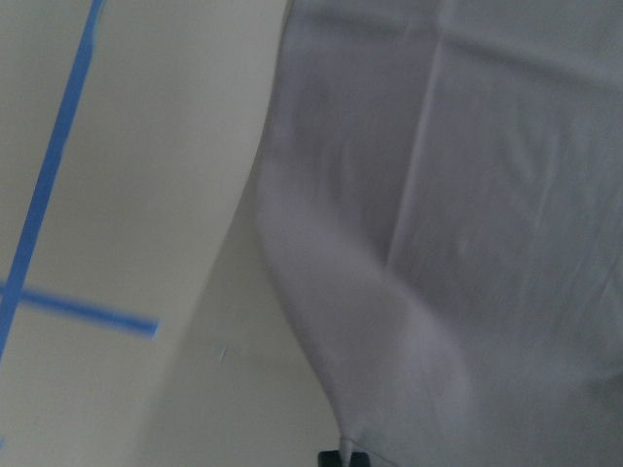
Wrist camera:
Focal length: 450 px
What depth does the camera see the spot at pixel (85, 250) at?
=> Roughly 11.6 in from the viewpoint.
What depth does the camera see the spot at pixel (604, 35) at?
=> Roughly 13.3 in from the viewpoint.
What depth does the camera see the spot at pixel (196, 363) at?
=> Roughly 12.0 in from the viewpoint.
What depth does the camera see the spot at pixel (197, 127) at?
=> Roughly 11.9 in from the viewpoint.
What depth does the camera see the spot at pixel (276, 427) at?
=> Roughly 12.3 in from the viewpoint.
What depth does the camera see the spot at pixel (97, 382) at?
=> Roughly 11.7 in from the viewpoint.
